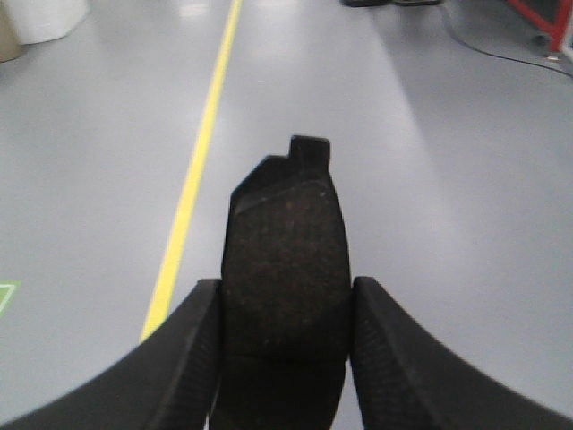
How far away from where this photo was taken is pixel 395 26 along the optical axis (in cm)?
297.5

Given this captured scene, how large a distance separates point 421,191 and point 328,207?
1.636 m

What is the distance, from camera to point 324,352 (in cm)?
13.7

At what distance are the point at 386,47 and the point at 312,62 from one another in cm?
48.4

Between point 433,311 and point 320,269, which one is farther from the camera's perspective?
point 433,311

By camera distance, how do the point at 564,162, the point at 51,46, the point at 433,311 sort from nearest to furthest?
the point at 433,311 < the point at 564,162 < the point at 51,46

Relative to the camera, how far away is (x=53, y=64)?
2.784m

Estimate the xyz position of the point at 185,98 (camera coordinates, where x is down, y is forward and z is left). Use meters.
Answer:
(-0.541, 2.331, 0.523)

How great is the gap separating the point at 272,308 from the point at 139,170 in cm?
183.4

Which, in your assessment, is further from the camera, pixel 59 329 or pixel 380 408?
pixel 59 329

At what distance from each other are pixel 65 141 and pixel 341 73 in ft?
4.808

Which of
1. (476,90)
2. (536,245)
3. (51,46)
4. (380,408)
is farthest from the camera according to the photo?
(51,46)

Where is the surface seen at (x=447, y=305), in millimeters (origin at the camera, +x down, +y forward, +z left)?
(304, 1295, -472)

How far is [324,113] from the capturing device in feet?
7.063

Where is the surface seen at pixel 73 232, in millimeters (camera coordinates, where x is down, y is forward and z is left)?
(110, 1593, 756)

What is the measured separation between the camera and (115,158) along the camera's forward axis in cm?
193.8

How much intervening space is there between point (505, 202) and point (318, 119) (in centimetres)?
90.4

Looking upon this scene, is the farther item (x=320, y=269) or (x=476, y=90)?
(x=476, y=90)

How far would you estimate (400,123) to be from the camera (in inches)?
80.88

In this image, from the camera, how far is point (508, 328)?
1.229 metres

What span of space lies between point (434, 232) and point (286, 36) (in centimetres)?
192.9

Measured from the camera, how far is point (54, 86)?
2533mm

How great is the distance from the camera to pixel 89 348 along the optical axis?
1.231 metres
